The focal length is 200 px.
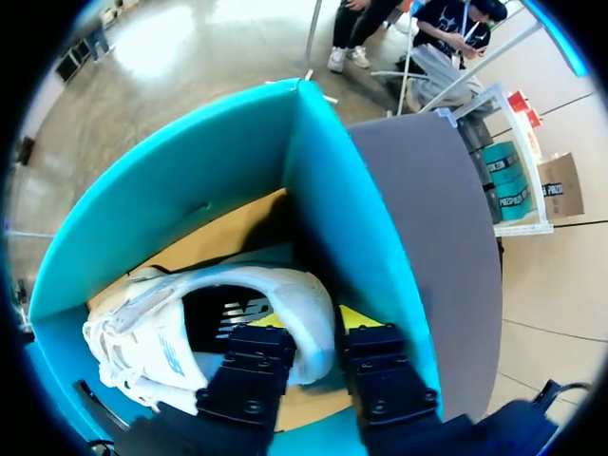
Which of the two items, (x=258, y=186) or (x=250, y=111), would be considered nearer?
(x=250, y=111)

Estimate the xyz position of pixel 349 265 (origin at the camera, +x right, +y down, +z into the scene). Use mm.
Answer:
(17, 17, 104)

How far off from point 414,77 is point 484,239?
1.256 m

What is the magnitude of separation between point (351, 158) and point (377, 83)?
160.9 centimetres

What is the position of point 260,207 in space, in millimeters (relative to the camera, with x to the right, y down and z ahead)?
(-54, -25, 185)

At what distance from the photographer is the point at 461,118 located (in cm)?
82.0

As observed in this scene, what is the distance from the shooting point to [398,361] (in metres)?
0.065

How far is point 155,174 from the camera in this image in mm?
61

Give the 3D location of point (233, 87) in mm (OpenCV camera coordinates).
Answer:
(-545, -943, 956)

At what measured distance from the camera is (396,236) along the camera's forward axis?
6.4 centimetres

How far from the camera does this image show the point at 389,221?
6.3 centimetres

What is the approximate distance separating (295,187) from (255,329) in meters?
0.093

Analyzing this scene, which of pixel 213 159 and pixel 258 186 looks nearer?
pixel 213 159

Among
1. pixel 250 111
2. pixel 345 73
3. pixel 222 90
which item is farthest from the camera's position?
pixel 345 73

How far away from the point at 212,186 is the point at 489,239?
405 mm

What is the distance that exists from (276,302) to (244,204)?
0.393ft

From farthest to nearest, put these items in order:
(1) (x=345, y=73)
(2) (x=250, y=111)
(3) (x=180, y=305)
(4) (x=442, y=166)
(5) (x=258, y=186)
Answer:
(1) (x=345, y=73)
(4) (x=442, y=166)
(5) (x=258, y=186)
(3) (x=180, y=305)
(2) (x=250, y=111)

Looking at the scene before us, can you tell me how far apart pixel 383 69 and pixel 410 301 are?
6.018ft

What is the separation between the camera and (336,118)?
62mm

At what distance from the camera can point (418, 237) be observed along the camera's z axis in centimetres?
22.7

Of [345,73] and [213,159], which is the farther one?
[345,73]

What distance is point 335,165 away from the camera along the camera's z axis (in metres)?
0.066

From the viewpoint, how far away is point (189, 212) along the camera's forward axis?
0.122 meters
